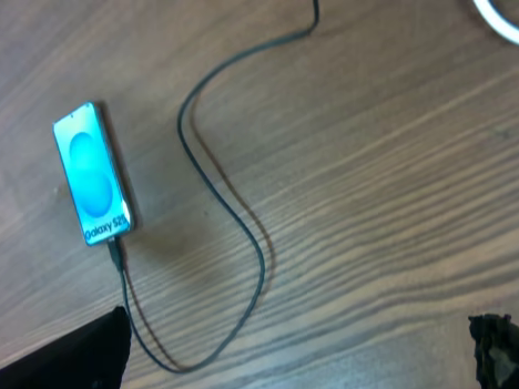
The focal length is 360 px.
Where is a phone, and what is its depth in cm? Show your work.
Pixel: (99, 195)
Edge pixels: (73, 111), (111, 237)
Apparent span = √((111 − 73)² + (237 − 111)²) = 132 px
True span ≈ 14.4 cm
Distance from the camera = focal length × true span ÷ apparent span = 360 × 14.4 ÷ 132 = 39.3 cm
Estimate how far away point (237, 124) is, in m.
0.332
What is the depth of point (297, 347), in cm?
31.9
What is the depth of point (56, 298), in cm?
41.5
